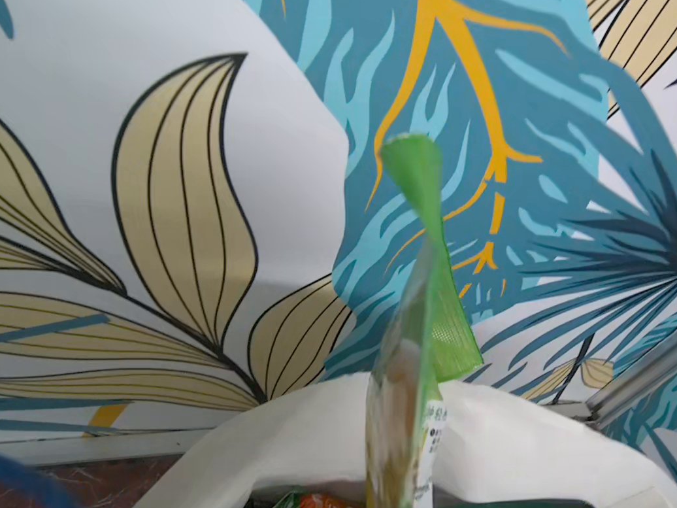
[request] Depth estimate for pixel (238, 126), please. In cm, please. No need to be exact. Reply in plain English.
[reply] Pixel (238, 126) has a depth from the camera of 26 cm.
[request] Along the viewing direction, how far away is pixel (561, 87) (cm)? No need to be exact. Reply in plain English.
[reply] Measured from the camera, pixel (561, 87) is 27 cm away.
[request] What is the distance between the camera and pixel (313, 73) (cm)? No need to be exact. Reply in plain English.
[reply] In camera coordinates, pixel (313, 73) has a depth of 24 cm.
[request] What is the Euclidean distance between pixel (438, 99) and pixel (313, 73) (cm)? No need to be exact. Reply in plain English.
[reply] Straight-line distance, pixel (438, 99) to pixel (313, 73): 8 cm.
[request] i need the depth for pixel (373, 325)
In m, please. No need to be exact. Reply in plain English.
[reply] The distance between the lens and pixel (373, 325) is 0.41 m.
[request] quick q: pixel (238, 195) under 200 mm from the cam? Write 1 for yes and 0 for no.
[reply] 0
